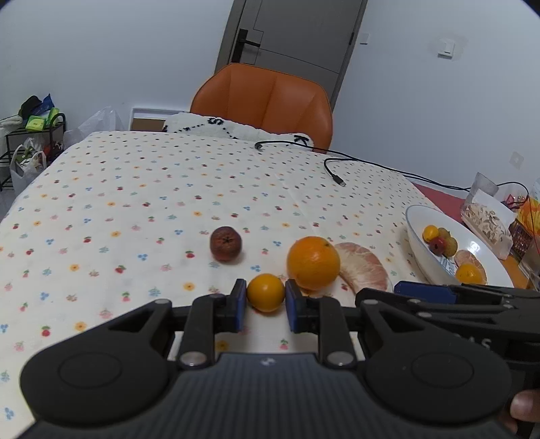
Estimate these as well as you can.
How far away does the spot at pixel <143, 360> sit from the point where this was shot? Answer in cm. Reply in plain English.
From the lens, the spot at pixel <143, 360> is about 5.2 centimetres away.

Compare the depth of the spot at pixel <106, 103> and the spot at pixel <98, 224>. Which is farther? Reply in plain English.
Of the spot at pixel <106, 103> and the spot at pixel <98, 224>, the camera is farther from the spot at pixel <106, 103>.

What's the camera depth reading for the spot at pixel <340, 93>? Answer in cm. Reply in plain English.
The z-distance from the camera to the spot at pixel <340, 93> is 160.6 centimetres.

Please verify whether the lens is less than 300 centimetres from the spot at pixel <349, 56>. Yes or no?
yes

